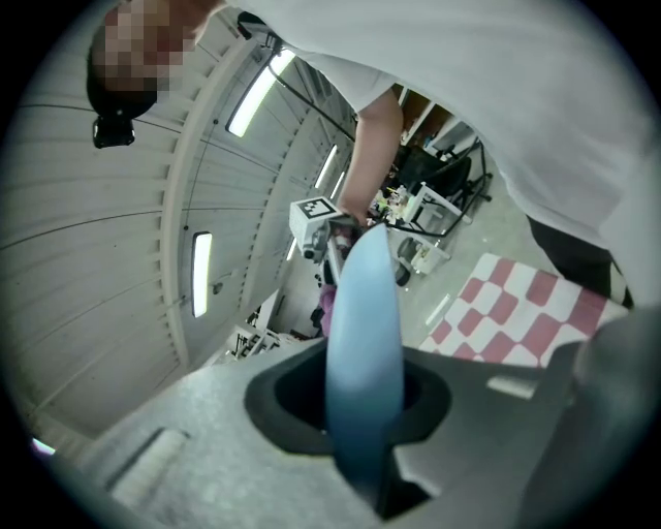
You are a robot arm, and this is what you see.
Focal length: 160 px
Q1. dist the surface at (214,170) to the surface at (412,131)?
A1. 358 centimetres

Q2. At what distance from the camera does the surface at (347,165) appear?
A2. 478 centimetres

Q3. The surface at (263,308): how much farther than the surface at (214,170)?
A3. 350 centimetres

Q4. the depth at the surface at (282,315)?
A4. 514 centimetres

